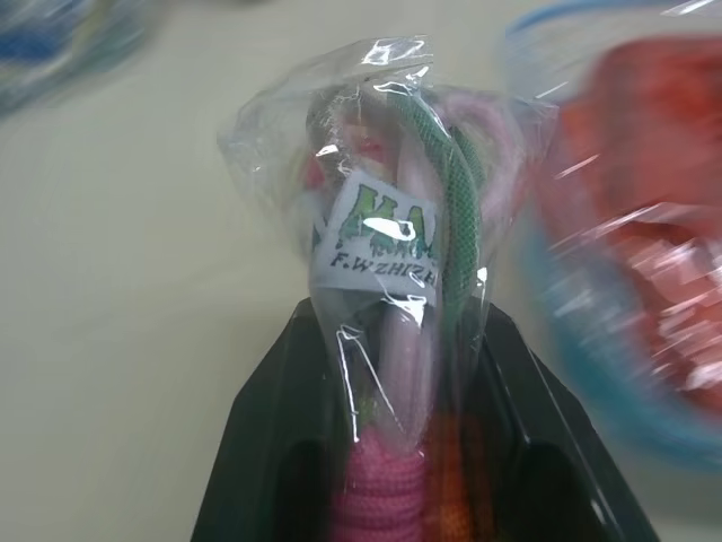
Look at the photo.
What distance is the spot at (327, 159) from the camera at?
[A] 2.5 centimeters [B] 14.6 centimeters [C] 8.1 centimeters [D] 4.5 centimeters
[C]
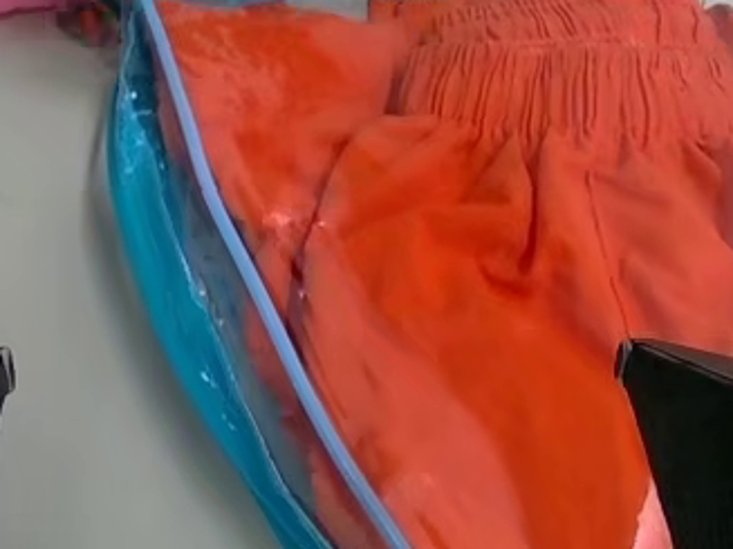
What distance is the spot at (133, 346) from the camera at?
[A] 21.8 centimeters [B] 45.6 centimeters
[A]
